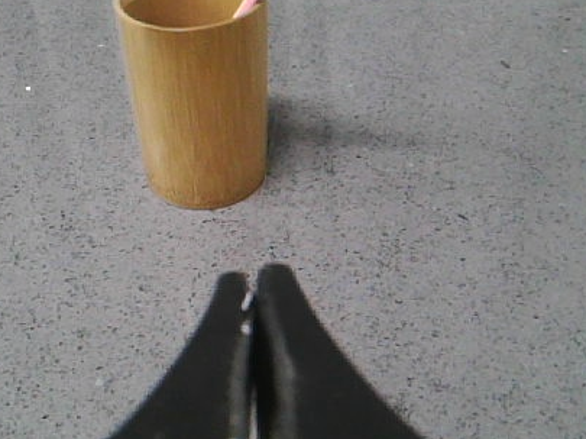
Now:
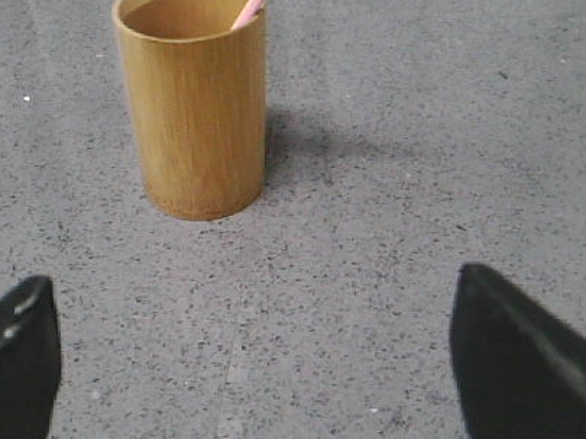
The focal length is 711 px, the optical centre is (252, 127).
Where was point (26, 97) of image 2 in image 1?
[28, 87]
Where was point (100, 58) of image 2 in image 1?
[101, 48]
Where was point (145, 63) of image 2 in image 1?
[146, 51]
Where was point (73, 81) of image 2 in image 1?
[74, 72]
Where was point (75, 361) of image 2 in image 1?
[79, 349]
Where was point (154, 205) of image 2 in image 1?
[156, 194]
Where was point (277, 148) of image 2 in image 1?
[278, 137]
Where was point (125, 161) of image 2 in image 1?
[127, 151]
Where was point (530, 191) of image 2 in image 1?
[532, 181]
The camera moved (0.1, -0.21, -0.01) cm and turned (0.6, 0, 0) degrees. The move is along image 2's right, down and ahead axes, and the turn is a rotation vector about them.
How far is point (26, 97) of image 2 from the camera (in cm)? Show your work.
Match in image 1: (28, 87)
Lens distortion: small
Without the rotation = (28, 87) rotated by (-0.6, 0, 0) degrees = (28, 94)
Shift in y = 94 - 97 = -3 px, too small to triangulate
Depth: about 54.0 cm
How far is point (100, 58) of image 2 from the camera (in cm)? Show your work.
Match in image 1: (101, 48)
Lens distortion: small
Without the rotation = (101, 48) rotated by (-0.6, 0, 0) degrees = (101, 56)
Shift in y = 56 - 58 = -2 px, too small to triangulate
Depth: about 58.0 cm
